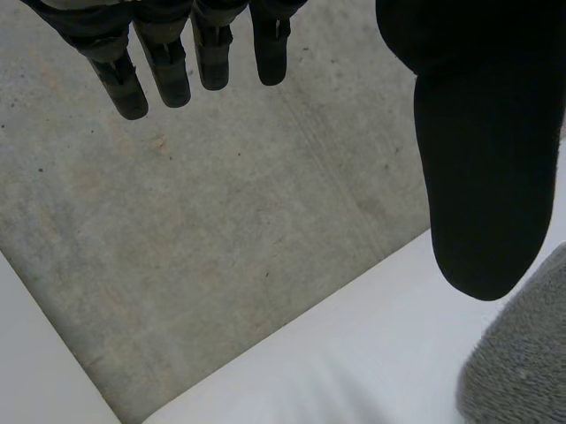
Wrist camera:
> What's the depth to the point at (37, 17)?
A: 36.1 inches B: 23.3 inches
B
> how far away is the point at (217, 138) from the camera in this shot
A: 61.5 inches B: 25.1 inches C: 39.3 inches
B
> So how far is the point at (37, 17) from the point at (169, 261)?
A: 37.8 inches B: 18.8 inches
B
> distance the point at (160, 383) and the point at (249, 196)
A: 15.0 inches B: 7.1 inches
A
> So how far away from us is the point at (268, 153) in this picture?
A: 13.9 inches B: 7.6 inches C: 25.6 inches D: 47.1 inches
C
